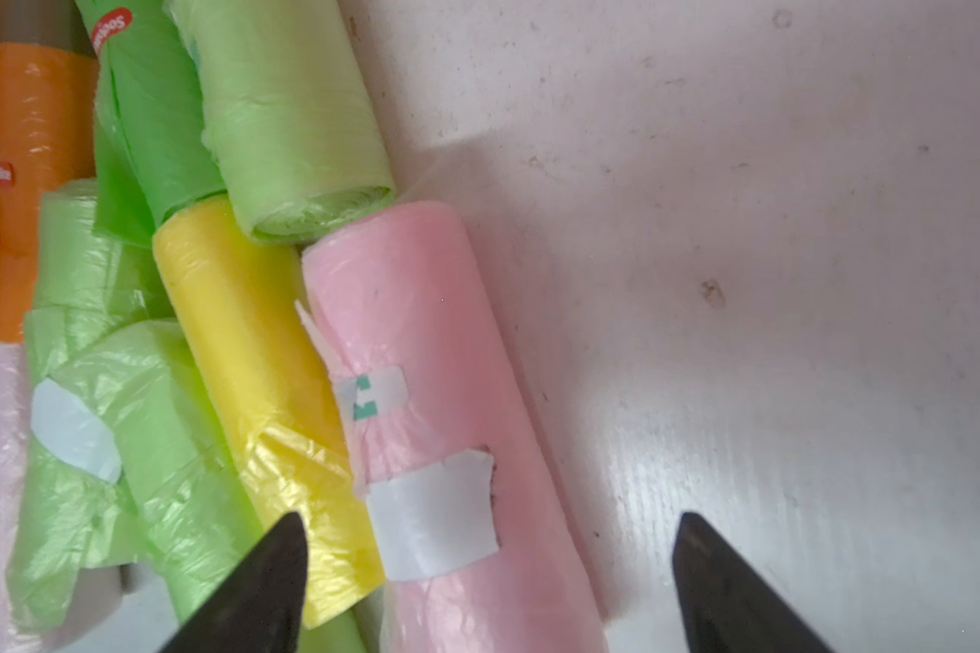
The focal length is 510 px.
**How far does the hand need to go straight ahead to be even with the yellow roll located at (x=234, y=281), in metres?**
The yellow roll located at (x=234, y=281): 0.087 m.

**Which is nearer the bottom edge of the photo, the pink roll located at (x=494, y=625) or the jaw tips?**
The pink roll located at (x=494, y=625) is nearer the bottom of the photo than the jaw tips.

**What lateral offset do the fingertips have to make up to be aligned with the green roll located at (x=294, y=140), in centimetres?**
My estimate is 5.9 cm left.

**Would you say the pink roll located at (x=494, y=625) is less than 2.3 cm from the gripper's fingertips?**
Nope

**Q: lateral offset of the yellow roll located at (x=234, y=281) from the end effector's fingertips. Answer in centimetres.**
Something like 8.7 cm left.

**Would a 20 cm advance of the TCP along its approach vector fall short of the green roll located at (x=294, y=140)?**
Nope

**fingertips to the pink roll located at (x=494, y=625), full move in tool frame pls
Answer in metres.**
It's 0.001 m right, 0.049 m down and 0.013 m forward.

